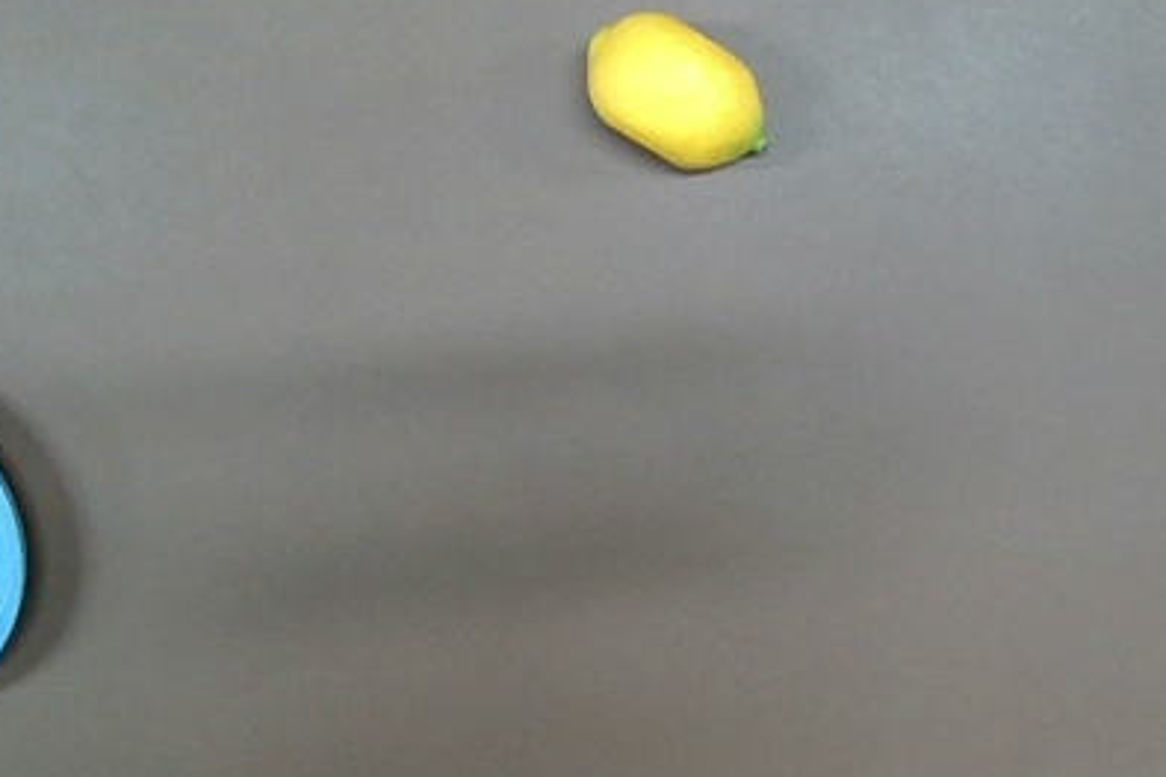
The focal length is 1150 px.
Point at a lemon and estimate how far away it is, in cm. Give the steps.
Pixel: (668, 87)
Opposite edges: (590, 42), (766, 144)
Span in pixels = sqrt((766 - 590)**2 + (144 - 42)**2) = 203 px
Real span ~ 9.4 cm
Depth = focal length * real span / span in pixels = 1150 * 9.4 / 203 = 53.3 cm
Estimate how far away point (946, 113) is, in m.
0.561
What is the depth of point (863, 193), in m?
0.571
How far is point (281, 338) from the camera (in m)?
0.599
